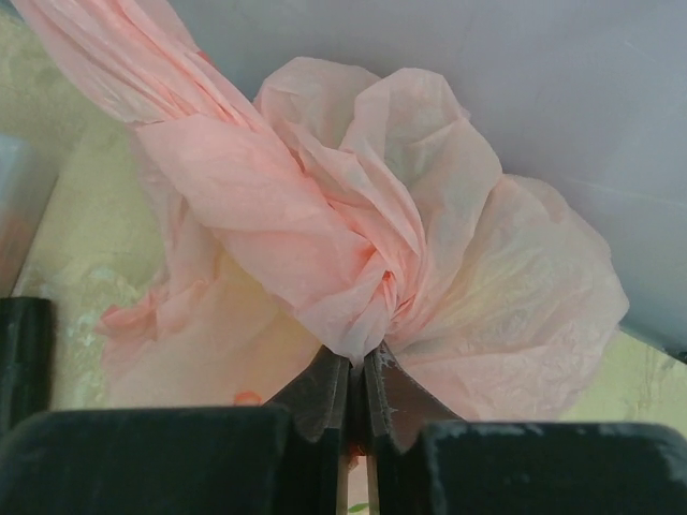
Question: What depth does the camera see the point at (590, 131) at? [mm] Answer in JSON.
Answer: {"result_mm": 197}

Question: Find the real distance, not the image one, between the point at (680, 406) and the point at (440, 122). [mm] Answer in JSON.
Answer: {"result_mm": 291}

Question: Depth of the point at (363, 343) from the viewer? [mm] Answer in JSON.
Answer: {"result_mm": 123}

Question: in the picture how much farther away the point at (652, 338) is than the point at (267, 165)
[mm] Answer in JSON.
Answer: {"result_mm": 193}

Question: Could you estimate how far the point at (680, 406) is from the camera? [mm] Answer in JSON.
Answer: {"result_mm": 315}

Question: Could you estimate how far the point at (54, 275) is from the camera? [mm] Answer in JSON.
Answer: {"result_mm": 250}

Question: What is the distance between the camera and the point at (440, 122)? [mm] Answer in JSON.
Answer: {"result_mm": 176}

